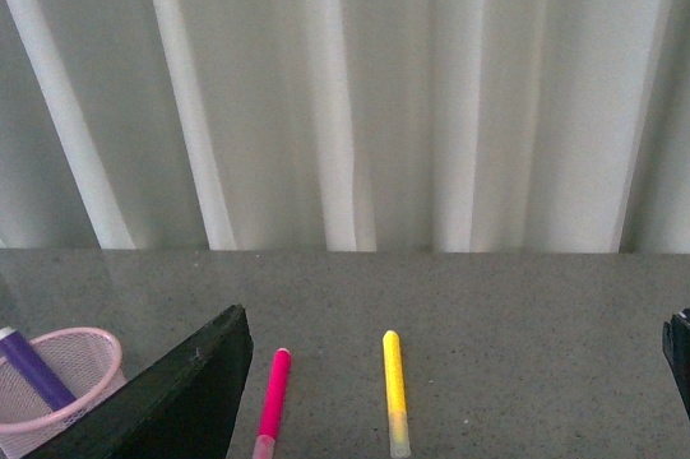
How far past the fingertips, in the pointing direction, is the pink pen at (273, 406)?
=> Approx. 207 millimetres
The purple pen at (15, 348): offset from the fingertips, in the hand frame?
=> Left 278 millimetres; down 186 millimetres; forward 174 millimetres
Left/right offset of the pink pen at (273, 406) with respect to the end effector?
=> Left 122 millimetres
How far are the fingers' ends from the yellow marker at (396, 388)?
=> Approx. 361 millimetres
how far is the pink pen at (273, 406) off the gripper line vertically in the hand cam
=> Down 285 millimetres
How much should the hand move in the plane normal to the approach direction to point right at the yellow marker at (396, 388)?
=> Left 20 millimetres; down 282 millimetres
